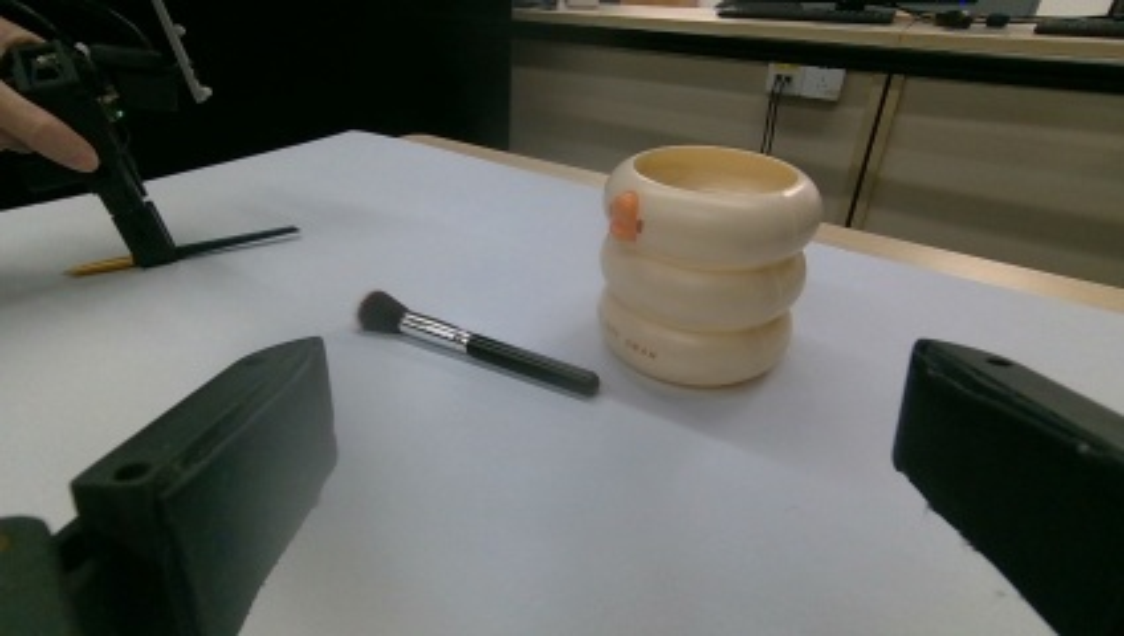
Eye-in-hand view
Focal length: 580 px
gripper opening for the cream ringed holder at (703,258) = 94 millimetres
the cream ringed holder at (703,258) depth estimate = 246 millimetres
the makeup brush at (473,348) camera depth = 301 millimetres
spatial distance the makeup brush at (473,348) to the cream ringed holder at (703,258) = 127 millimetres
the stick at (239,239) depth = 420 millimetres
